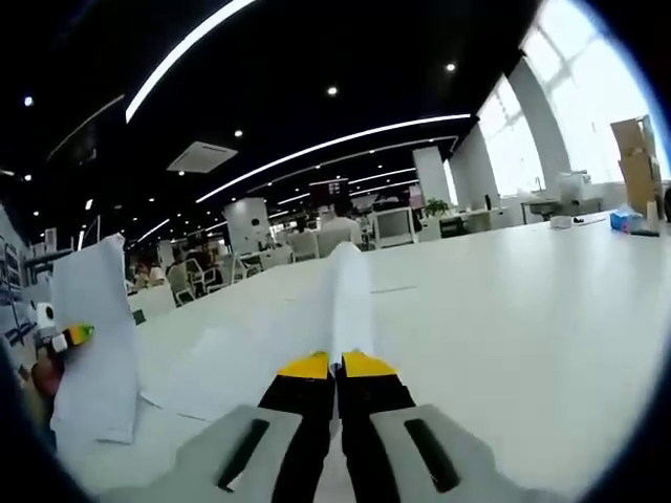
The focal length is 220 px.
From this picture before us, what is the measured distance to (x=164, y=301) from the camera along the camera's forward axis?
165.8cm

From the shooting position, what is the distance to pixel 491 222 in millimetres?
2523

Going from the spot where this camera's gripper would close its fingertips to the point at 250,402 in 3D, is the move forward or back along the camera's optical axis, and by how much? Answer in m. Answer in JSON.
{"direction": "forward", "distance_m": 0.037}

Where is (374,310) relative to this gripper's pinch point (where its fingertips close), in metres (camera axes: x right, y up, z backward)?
(0.052, -0.035, -0.219)

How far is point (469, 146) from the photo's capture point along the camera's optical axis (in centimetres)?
403.5

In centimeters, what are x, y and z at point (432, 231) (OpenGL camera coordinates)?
(134.1, 33.1, -285.6)

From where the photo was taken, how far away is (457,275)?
411mm

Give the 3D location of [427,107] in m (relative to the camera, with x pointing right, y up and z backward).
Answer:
(1.723, 2.785, -3.228)

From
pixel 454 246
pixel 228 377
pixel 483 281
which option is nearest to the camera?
pixel 228 377

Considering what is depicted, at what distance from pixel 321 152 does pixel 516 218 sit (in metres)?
4.205

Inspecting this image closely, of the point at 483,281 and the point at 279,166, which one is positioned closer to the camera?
the point at 483,281

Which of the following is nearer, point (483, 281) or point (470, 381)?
point (470, 381)

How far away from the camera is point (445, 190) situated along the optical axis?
198.66 inches

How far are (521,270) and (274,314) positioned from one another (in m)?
0.501

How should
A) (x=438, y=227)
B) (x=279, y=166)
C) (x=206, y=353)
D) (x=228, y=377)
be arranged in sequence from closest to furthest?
(x=228, y=377) < (x=206, y=353) < (x=438, y=227) < (x=279, y=166)

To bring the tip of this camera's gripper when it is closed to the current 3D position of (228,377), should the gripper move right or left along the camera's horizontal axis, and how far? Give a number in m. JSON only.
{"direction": "left", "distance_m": 0.139}

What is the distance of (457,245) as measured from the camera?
0.708 metres

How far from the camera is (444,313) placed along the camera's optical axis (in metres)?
0.272

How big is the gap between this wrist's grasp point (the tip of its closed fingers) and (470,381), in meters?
0.114

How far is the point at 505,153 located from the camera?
2597mm

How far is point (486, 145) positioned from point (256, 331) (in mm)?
4774

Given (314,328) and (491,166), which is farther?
(491,166)

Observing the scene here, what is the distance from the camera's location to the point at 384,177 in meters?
5.367

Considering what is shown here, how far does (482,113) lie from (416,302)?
4552mm

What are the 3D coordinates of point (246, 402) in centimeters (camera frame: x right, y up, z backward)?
(-8.5, -14.2, -16.5)

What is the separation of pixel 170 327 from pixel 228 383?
37.4 cm

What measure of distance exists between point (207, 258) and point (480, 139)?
20.626 feet
